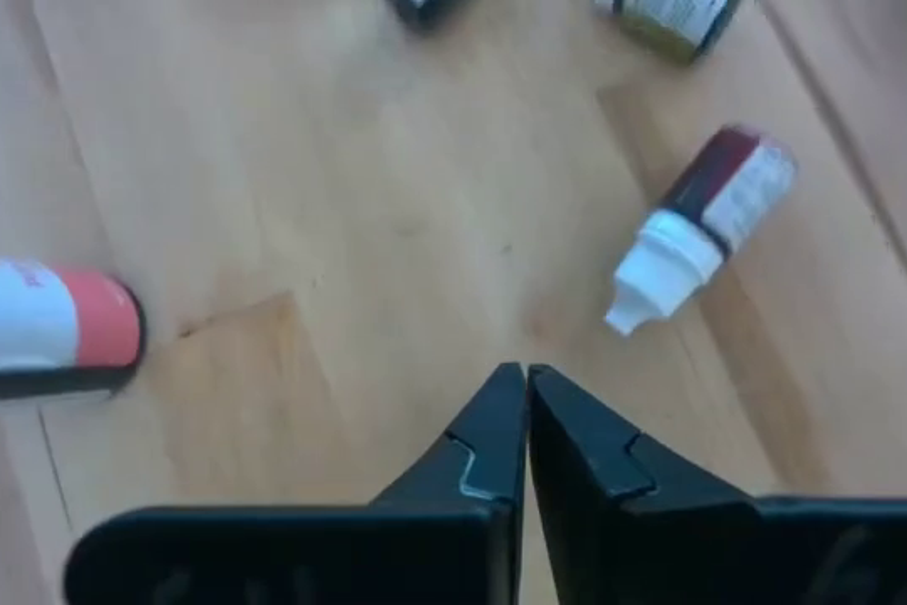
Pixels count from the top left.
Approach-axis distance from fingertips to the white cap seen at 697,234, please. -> About 0.009 meters, forward only.
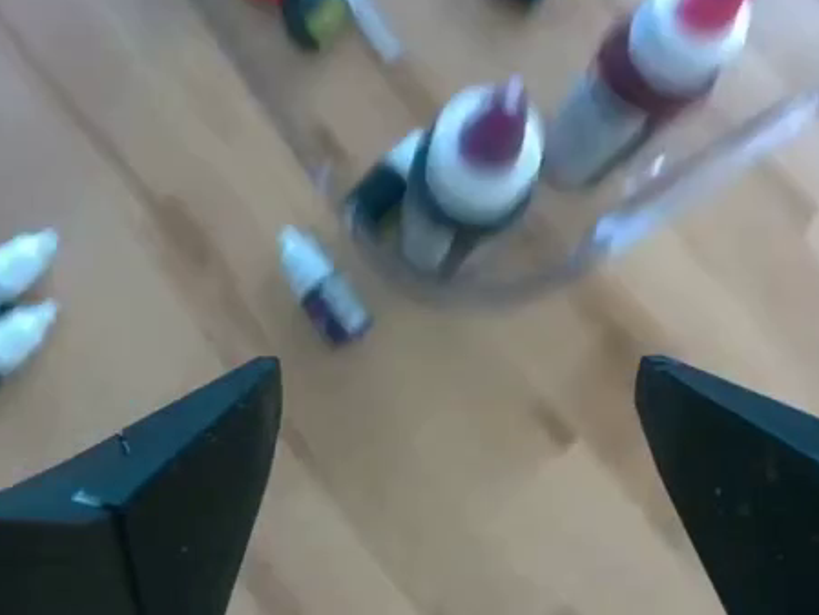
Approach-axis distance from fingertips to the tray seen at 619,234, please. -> About 0.150 meters, forward only.
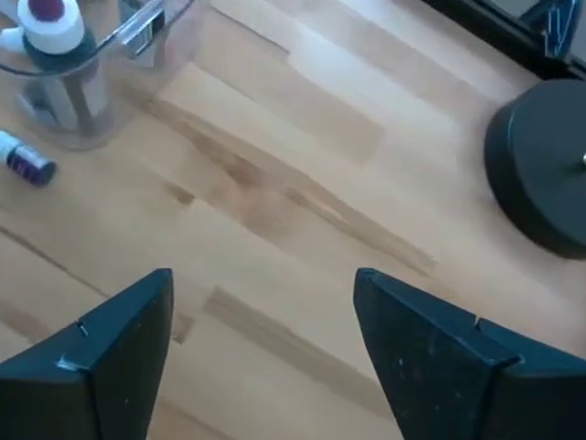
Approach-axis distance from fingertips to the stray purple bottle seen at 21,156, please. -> About 0.152 meters, forward only.
